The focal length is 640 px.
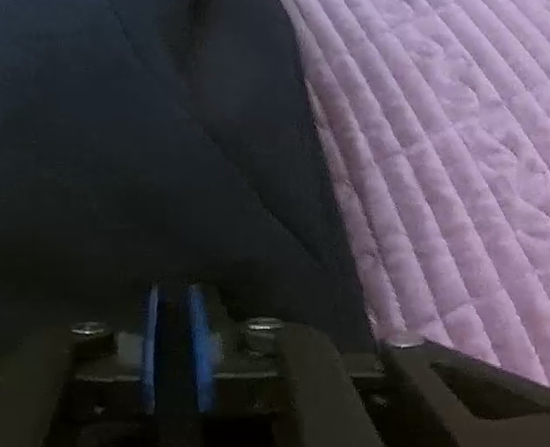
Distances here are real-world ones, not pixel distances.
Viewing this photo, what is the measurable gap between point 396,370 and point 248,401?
0.022 meters

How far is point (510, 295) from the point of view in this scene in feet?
0.609

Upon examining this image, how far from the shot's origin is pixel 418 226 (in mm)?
210

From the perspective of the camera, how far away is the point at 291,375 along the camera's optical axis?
84mm

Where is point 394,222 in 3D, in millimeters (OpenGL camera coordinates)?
(40, 0, -214)

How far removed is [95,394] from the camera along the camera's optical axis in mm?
87

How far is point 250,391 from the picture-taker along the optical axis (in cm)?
9.2

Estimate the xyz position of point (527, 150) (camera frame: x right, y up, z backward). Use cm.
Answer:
(8.9, 2.3, -21.2)

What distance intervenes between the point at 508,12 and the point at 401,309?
145 millimetres

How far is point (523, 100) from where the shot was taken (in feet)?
0.741

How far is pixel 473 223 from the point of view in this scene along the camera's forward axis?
204mm

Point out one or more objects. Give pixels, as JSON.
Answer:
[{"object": "navy garment", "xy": [29, 92]}]

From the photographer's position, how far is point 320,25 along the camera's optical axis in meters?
0.292
